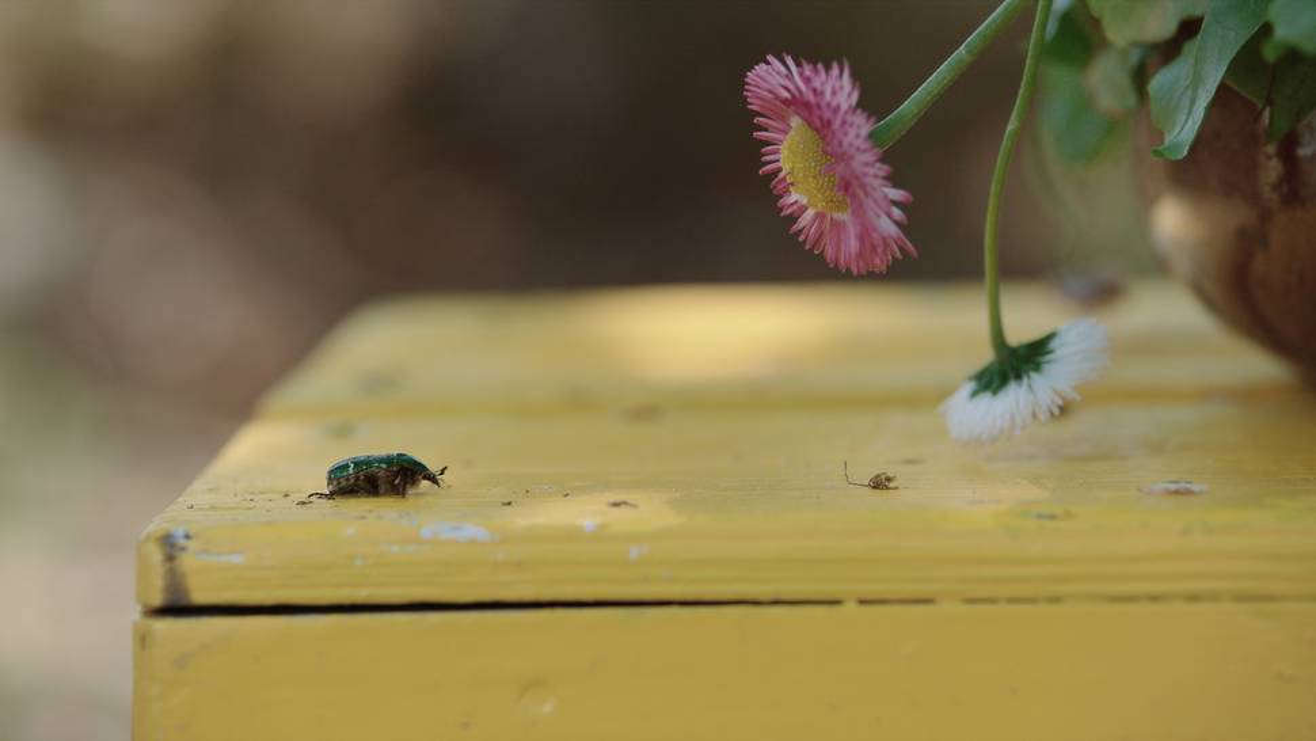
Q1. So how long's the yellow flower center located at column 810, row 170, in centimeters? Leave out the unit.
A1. 1.4

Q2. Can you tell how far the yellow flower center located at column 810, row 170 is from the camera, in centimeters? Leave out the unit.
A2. 29.7

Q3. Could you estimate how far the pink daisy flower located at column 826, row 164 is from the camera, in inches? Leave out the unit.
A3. 11.7

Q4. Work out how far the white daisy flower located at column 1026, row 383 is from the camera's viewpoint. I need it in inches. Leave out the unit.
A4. 12.3

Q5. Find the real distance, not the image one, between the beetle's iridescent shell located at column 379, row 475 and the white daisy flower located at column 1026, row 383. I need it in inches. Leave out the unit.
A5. 3.8

